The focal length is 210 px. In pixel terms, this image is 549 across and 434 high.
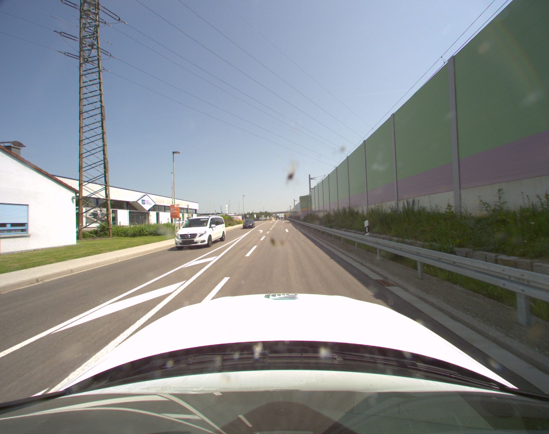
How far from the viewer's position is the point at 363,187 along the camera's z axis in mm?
15049

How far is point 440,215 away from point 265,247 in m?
7.58

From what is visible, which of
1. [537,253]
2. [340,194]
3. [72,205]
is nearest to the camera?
[537,253]

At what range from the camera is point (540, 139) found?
478cm

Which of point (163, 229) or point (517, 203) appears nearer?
point (517, 203)

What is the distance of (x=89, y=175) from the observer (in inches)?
806

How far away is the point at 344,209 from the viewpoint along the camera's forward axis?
1819cm

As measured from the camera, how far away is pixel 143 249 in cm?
1200

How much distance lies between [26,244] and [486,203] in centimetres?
2228

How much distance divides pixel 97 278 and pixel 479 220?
11.2 m

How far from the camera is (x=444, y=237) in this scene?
5.74 meters

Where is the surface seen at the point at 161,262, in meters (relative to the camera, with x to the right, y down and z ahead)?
(-4.61, 1.80, 8.08)

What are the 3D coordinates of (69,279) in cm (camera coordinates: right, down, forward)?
(-642, 193, 630)

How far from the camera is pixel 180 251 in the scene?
11.1 m

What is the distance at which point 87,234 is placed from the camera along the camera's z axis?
73.1ft

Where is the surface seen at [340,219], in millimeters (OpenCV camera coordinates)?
(5296, 294, 17650)

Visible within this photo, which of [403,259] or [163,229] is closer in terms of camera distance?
[403,259]

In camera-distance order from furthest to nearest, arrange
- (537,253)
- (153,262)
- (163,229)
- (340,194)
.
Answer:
1. (163,229)
2. (340,194)
3. (153,262)
4. (537,253)

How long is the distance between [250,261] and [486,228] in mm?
6701

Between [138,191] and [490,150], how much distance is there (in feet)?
156

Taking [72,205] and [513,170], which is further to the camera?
[72,205]

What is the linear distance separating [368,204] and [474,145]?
8186 millimetres

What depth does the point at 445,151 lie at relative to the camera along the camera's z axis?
7.55 meters
